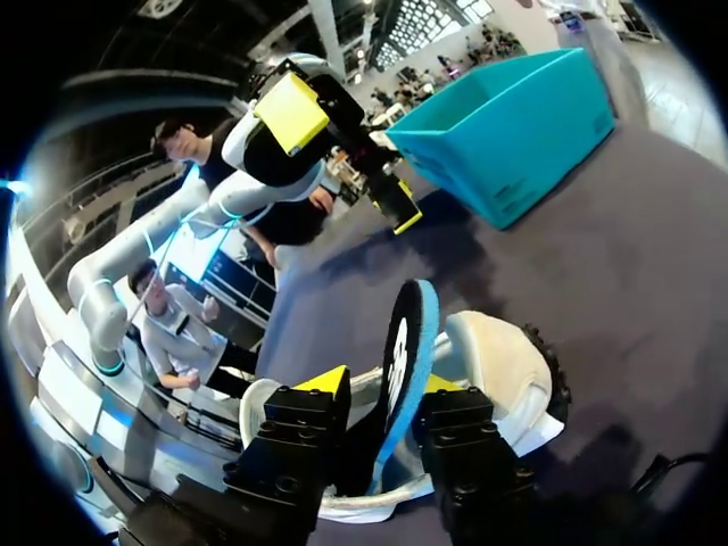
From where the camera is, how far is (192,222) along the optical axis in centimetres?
47.4

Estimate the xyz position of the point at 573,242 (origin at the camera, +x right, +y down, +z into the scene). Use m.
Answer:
(0.194, -0.037, 0.180)

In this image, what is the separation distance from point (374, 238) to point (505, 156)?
1.120 ft

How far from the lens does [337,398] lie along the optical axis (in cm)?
9.1

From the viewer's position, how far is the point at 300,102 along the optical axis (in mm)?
74

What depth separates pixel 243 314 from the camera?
254.9cm

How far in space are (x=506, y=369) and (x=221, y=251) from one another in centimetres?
333.2

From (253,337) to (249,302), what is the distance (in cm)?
49.3

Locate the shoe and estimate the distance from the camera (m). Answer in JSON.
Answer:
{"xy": [502, 364], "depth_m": 0.085}

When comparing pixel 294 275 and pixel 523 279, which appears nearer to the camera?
pixel 523 279

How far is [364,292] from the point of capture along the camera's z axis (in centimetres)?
40.6

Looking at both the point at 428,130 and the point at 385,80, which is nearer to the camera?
the point at 428,130

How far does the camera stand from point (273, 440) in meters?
0.062

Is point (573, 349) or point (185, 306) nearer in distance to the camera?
point (573, 349)

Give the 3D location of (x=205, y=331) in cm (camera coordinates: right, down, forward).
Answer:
(-116.4, 34.6, 126.0)

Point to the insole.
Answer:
[408,330]

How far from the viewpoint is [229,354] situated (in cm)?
134.1

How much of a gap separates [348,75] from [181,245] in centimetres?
616.5

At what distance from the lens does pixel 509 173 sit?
0.217 meters
